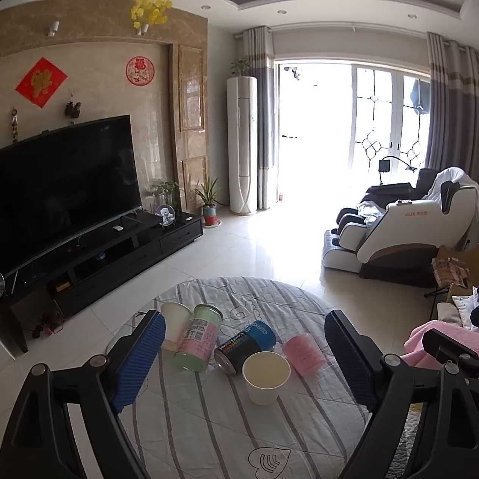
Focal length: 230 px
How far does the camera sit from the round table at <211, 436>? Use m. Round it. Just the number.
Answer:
0.29
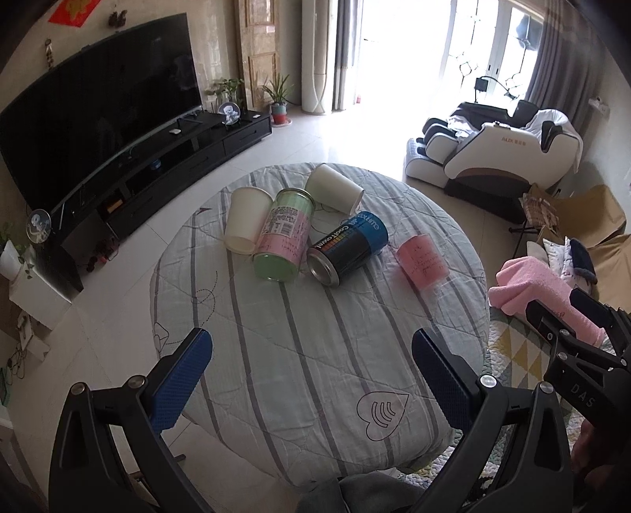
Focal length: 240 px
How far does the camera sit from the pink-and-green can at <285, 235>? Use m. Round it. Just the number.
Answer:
0.31
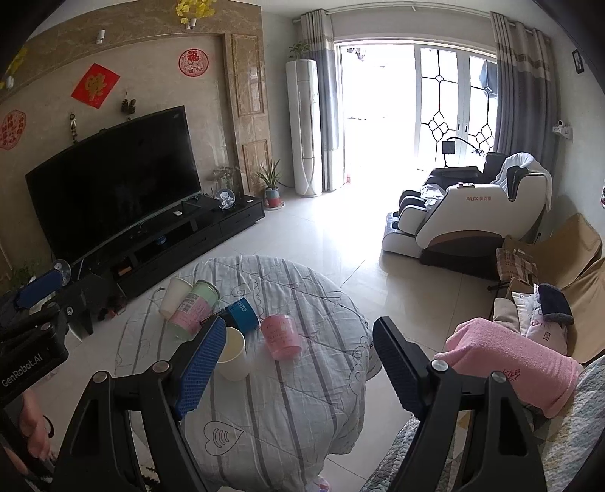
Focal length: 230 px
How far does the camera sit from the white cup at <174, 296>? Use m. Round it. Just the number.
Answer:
0.47
